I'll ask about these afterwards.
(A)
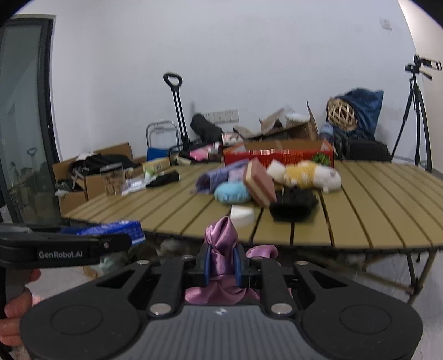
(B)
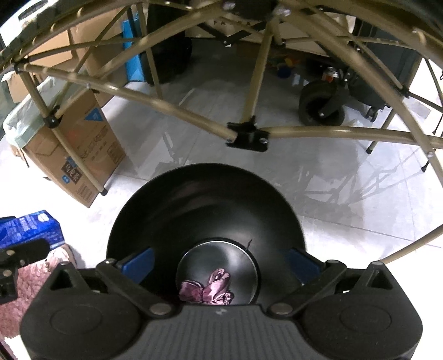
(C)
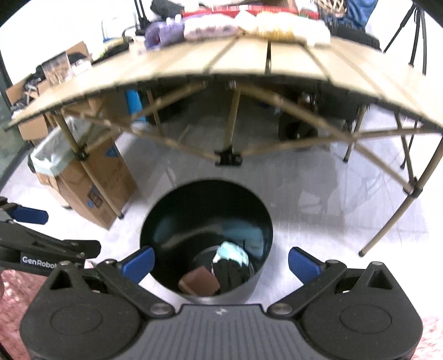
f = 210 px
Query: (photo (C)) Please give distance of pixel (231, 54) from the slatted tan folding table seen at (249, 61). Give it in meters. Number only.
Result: 0.048
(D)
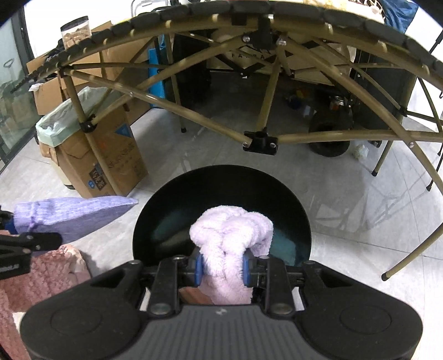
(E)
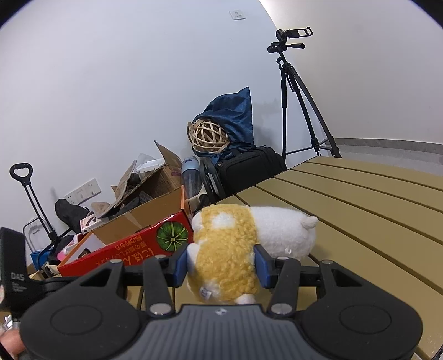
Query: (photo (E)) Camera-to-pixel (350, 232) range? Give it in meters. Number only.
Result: 0.228
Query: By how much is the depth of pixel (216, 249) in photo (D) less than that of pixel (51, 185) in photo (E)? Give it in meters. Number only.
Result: 0.832
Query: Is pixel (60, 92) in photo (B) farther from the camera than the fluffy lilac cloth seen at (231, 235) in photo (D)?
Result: yes
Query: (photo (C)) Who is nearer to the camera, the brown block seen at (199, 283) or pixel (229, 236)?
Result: brown block seen at (199, 283)
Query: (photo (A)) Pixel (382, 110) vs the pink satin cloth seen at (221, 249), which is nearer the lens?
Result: pink satin cloth seen at (221, 249)
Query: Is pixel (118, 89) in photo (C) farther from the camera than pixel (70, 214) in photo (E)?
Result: no
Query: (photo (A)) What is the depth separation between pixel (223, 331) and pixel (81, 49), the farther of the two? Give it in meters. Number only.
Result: 1.294
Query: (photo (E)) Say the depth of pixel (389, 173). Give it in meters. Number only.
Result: 0.300
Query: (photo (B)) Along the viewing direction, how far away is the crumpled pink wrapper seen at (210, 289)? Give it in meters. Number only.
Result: 0.396
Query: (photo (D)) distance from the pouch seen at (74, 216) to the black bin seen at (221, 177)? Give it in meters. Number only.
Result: 0.221
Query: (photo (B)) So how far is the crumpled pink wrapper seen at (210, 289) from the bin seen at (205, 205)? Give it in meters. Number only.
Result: 0.191
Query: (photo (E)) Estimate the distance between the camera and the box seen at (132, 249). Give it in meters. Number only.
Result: 0.351
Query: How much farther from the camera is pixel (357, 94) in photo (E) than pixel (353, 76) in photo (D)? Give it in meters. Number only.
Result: 0.710
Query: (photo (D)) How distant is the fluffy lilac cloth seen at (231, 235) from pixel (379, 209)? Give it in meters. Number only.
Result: 0.690
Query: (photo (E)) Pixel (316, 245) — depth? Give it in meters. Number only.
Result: 0.239
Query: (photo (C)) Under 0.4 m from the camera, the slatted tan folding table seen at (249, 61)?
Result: yes
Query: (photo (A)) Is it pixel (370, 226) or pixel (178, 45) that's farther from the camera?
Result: pixel (178, 45)
